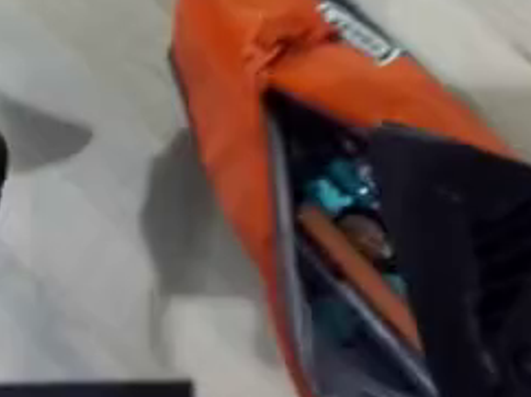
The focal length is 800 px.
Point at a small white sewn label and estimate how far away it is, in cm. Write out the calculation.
Location: (369, 42)
Edge pixels: (318, 6), (392, 58)
Size in the image = √((392 − 318)² + (58 − 6)²) = 90 px
Physical size ≈ 3.6 cm
Depth = focal length × physical size / size in the image = 800 × 3.6 / 90 = 32.0 cm
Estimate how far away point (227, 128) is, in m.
0.296
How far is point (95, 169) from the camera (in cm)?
38.3
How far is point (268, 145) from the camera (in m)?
0.268
